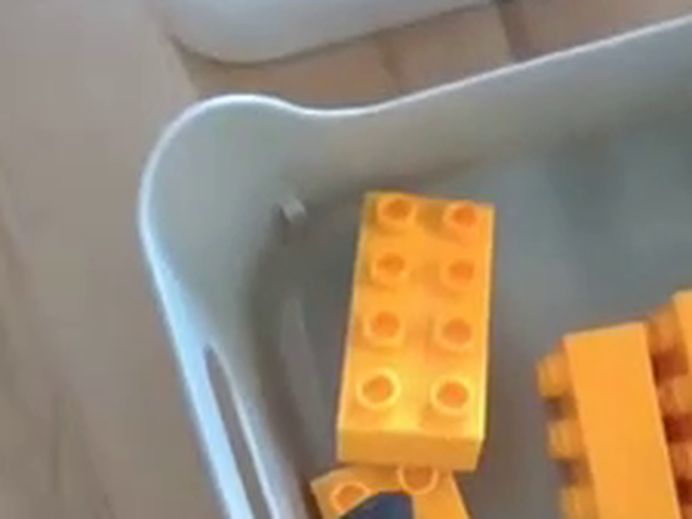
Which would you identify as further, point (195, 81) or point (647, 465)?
point (195, 81)

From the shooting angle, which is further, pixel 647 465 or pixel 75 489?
pixel 75 489

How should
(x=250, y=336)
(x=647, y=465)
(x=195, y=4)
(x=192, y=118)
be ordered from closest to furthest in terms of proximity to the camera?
(x=192, y=118)
(x=647, y=465)
(x=195, y=4)
(x=250, y=336)

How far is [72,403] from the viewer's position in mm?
267

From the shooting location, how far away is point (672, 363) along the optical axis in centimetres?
23.1

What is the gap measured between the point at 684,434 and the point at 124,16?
0.183 meters

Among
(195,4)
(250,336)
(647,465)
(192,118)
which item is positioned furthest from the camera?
(250,336)

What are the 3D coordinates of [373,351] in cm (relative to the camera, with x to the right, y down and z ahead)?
(0.7, 2.1, 22.4)

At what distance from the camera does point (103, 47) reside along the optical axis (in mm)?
286

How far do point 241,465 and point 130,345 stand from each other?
69mm

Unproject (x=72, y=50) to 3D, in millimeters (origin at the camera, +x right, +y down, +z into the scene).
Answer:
(-69, -54, 286)

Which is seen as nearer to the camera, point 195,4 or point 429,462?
point 429,462

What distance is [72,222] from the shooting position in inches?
10.88

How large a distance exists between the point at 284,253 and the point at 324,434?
0.049m

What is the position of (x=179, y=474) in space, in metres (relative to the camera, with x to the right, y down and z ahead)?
(-0.041, 0.055, 0.262)

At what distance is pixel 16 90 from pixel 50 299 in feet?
0.183

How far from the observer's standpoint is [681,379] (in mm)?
227

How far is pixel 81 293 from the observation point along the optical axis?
0.272m

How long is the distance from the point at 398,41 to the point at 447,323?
0.094 metres

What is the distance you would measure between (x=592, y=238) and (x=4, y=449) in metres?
0.159

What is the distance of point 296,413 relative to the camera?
0.263 m

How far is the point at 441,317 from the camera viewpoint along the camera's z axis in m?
0.226

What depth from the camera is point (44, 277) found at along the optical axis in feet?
0.898
